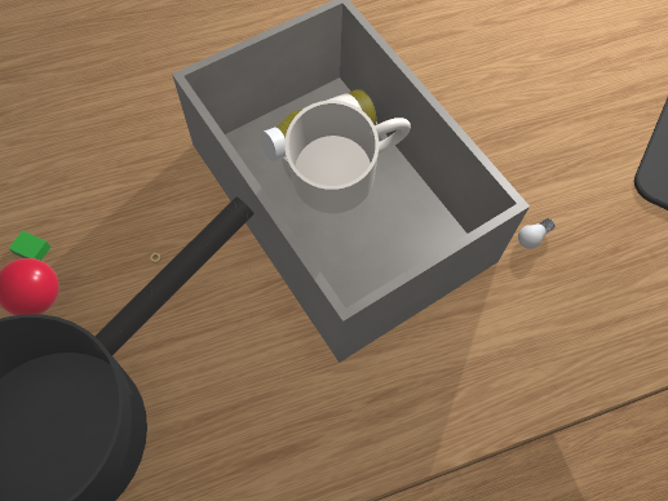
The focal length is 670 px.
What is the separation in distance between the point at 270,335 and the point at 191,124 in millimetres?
232

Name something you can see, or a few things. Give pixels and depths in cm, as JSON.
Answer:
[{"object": "mug", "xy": [336, 154], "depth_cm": 64.4}, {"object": "block", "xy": [30, 247], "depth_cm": 68.7}, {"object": "bulb", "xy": [535, 233], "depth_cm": 69.2}, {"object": "pot", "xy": [49, 409], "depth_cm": 62.6}]

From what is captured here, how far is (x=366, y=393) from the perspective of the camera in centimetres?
64.2

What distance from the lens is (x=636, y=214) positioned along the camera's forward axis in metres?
0.732

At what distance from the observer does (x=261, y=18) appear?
0.844 metres

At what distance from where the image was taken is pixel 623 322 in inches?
26.67

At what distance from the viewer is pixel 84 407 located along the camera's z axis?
24.71 inches

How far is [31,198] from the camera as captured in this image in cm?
72.7

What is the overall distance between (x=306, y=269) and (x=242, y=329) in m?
0.137

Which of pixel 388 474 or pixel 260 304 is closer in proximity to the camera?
pixel 388 474

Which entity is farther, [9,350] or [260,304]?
[260,304]

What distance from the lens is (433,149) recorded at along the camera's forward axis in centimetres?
68.4

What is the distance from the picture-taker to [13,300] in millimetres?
625

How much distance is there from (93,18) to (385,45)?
1.293ft

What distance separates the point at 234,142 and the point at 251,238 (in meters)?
0.121

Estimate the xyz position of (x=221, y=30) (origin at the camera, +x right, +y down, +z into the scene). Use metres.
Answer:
(-0.139, -0.272, 0.834)

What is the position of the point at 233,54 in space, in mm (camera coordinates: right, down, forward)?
(-100, -193, 666)
